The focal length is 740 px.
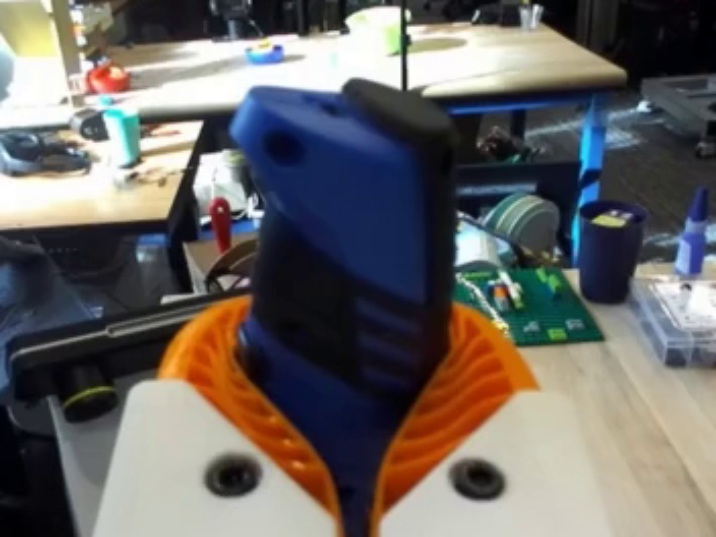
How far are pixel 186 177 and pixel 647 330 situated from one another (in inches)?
44.09

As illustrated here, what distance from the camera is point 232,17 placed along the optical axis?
286.1 centimetres

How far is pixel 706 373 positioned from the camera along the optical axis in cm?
74.5

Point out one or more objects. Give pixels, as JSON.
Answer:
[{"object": "screwdriver", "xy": [348, 271]}]

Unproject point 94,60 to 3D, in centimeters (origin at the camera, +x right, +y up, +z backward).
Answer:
(-91.2, 72.2, -255.4)

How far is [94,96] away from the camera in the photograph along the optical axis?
2.211 meters

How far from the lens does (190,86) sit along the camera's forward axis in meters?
2.241

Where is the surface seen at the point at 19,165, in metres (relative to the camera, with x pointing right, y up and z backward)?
(-0.749, 0.227, -1.623)

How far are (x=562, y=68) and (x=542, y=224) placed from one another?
51.36 inches

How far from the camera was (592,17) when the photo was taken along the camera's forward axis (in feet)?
14.844

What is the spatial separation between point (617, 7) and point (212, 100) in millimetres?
3284

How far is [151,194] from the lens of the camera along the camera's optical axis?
1.511 meters

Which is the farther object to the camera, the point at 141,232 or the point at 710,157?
the point at 710,157

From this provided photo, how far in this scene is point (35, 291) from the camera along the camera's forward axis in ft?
2.945

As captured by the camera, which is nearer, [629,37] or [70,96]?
[70,96]

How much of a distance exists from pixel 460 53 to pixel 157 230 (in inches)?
61.72

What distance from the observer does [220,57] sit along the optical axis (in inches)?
101.94

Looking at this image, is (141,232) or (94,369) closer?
(94,369)
